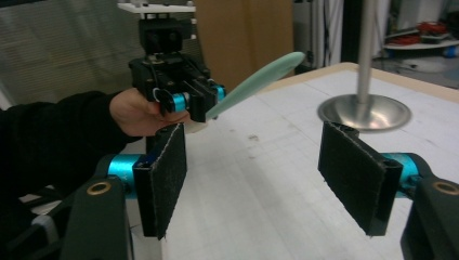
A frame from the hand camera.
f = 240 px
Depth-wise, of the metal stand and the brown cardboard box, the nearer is the metal stand.
